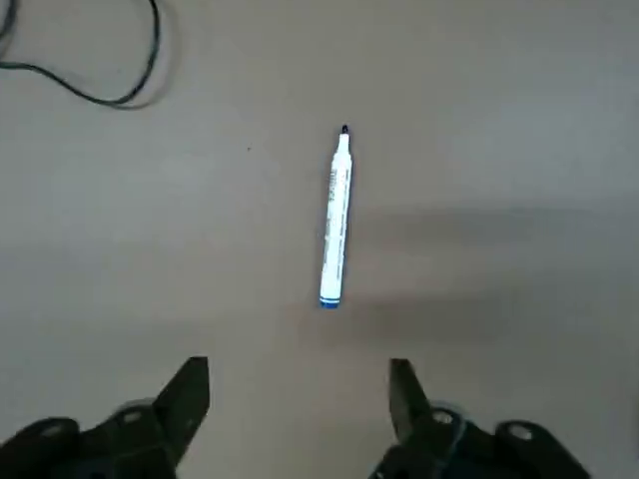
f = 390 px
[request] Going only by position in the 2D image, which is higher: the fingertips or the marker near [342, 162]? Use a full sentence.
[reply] In the 2D image, the marker near [342, 162] appears higher than the fingertips.
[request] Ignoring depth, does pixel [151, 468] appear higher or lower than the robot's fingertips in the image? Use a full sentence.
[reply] In the image, pixel [151, 468] appears lower than the robot's fingertips.
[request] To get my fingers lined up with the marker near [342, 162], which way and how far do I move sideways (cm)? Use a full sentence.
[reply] In the left-right direction, the marker near [342, 162] is displaced from the claw by 2.2 cm to the right.
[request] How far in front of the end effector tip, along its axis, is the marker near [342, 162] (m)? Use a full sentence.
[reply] The approach depth from the fingertips to the marker near [342, 162] is about 0.147 m.
